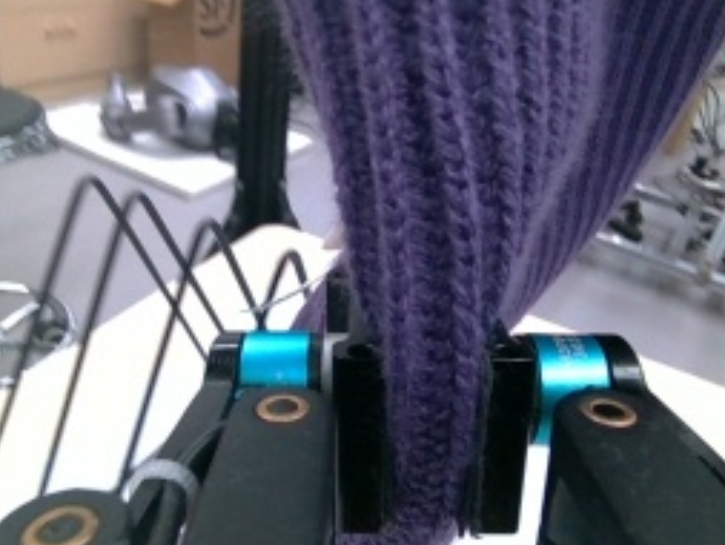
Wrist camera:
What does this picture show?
A robot gripper holds a piece of purple knitted fabric above a white table, with a black wire rack to the left and a cluttered room behind.
What's the depth to the spot at 462,428? I need it in inches. Tell me briefly.
Roughly 3.3 inches.
Q: distance between the spot at 270,73 and the ribbed knit located at 485,156? I need it in inches. Tell me briefly.
About 47.5 inches apart.
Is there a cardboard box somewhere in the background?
Yes, at the top left.
Depth reading at the ribbed knit located at 485,156? I need it in inches. Answer in a sentence.
It's 3.0 inches away.
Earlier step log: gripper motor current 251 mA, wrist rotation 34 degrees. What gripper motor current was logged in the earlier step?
The logged gripper motor current was 251 mA.
Please report the distance between the lens and the spot at 270,73. I need it in inches. Tell me briefly.
Around 47.6 inches.
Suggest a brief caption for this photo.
Gripper grasping purple knitwear
